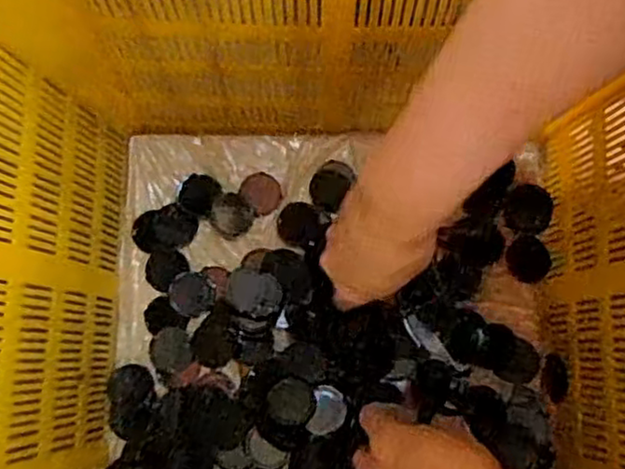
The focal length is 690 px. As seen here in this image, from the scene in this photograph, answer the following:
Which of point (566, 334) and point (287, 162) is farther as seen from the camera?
point (287, 162)

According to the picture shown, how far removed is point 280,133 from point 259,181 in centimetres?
4.4

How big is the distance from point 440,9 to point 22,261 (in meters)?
0.292

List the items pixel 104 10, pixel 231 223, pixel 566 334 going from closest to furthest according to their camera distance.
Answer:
1. pixel 104 10
2. pixel 566 334
3. pixel 231 223

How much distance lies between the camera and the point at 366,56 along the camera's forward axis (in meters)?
0.456

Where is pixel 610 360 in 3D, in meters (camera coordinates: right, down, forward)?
(0.190, 0.080, 0.442)

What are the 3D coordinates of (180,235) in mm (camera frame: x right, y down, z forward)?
(-106, 1, 552)

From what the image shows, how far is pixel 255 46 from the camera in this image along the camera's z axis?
45.1cm

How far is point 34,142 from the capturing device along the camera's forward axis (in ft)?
1.421

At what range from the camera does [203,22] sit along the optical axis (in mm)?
425

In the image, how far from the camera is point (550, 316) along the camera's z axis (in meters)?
0.517

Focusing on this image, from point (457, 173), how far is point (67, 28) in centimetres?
25.5

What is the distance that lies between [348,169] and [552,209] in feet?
0.524

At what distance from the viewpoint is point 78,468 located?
0.477 metres

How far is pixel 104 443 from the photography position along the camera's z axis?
510mm

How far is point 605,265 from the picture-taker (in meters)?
0.450

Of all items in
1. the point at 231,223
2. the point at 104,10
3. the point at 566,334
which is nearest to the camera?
the point at 104,10

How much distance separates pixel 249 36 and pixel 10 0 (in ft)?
0.460

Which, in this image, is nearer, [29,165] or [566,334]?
[29,165]

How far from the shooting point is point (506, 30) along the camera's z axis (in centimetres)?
29.9

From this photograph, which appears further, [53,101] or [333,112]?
[333,112]

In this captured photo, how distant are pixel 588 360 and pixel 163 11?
35.9 centimetres

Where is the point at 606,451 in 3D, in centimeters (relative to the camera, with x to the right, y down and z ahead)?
(18.6, 13.8, 44.1)
